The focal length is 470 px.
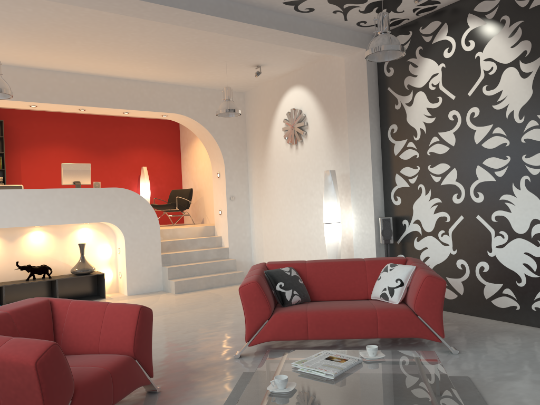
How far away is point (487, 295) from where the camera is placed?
16.5 ft

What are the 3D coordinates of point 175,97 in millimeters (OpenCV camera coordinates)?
(-1627, -1819, 8085)

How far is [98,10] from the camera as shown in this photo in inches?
178

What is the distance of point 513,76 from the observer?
186 inches

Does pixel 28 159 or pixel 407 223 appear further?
pixel 28 159

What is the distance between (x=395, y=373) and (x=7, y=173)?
8.89 m

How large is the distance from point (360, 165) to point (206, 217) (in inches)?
195

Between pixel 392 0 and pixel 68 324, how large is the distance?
4.49 metres

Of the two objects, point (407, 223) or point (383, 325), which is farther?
point (407, 223)

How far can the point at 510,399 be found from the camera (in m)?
3.03

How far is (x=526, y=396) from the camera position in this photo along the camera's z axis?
10.1 ft

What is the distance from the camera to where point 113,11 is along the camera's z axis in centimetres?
456

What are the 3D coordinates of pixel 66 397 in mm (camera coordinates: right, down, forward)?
(-1072, 1030, 2466)

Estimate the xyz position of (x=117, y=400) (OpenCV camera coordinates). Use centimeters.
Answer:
(-94, 122, 288)

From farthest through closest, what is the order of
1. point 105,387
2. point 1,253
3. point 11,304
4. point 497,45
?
1. point 1,253
2. point 497,45
3. point 11,304
4. point 105,387

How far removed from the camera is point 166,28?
5.58 meters

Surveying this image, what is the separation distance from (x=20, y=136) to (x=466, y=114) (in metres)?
8.32

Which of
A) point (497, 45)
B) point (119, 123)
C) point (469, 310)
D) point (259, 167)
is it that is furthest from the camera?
point (119, 123)

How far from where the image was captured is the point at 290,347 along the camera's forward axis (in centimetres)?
436

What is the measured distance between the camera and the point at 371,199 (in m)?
6.08

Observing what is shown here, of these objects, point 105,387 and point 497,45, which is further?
point 497,45

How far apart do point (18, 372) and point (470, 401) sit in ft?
8.75

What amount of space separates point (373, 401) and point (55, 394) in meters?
1.63
